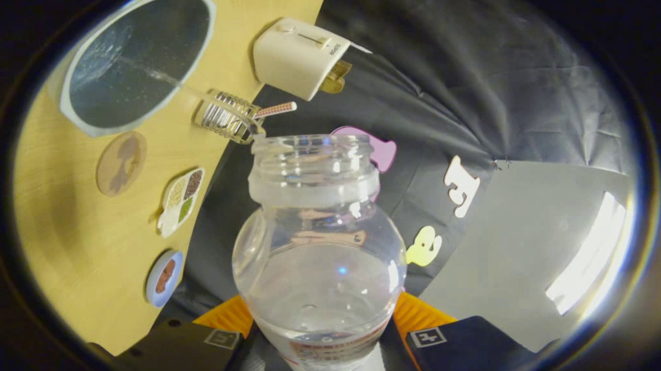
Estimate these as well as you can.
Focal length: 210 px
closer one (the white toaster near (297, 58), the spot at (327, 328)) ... The spot at (327, 328).
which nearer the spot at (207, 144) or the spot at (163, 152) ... The spot at (163, 152).
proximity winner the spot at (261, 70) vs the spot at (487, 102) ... The spot at (261, 70).
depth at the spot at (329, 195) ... 6.5 centimeters.
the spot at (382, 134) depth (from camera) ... 82.7 centimeters.
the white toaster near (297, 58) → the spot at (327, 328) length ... 39.5 centimeters.
